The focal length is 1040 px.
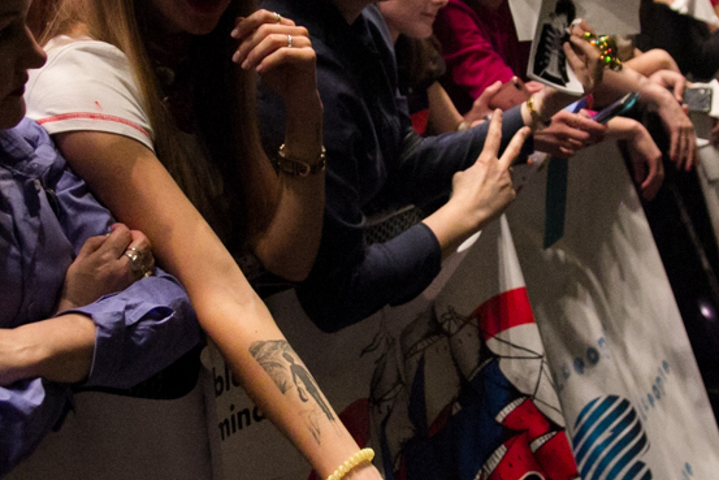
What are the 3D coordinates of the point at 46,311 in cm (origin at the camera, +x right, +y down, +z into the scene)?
(-42, 10, 139)

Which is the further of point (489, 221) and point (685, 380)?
point (685, 380)

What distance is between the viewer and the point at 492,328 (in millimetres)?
2247

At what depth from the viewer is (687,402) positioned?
297cm

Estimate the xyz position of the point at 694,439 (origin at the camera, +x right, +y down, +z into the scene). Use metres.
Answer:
(0.95, 0.56, 2.93)

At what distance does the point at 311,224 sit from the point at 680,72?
9.56ft

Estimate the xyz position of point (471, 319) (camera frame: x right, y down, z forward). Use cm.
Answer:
(24, 17, 221)

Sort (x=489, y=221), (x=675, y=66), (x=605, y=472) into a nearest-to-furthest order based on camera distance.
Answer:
(x=489, y=221), (x=605, y=472), (x=675, y=66)

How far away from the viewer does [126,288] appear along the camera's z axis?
4.61ft

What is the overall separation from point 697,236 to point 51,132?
276 centimetres

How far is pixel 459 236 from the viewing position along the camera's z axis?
6.56 feet

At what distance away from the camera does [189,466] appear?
1578mm

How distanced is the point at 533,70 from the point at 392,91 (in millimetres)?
596

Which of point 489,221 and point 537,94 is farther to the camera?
point 537,94

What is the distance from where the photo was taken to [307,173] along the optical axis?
1656 millimetres

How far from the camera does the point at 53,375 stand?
4.21 ft

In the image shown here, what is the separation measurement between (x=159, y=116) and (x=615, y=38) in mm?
1723

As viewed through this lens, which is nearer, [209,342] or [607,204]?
[209,342]

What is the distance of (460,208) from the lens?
2.03 meters

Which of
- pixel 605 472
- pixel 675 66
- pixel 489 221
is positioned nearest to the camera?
pixel 489 221

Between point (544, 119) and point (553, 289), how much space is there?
0.42m

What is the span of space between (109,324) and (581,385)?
59.8 inches

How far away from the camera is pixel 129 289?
1389mm
